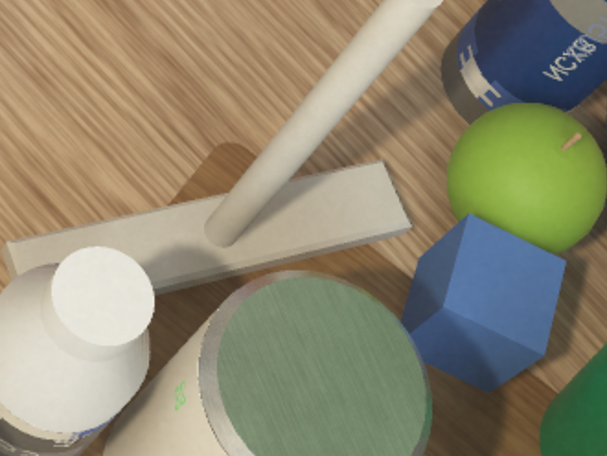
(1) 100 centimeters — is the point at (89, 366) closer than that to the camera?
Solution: yes
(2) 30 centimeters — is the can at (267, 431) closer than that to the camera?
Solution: no
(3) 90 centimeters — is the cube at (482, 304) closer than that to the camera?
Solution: yes
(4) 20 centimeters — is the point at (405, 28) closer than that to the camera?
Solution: no
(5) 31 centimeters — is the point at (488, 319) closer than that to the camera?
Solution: no
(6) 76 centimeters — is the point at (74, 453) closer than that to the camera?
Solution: yes
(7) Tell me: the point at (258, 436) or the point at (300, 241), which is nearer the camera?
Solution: point at (258, 436)
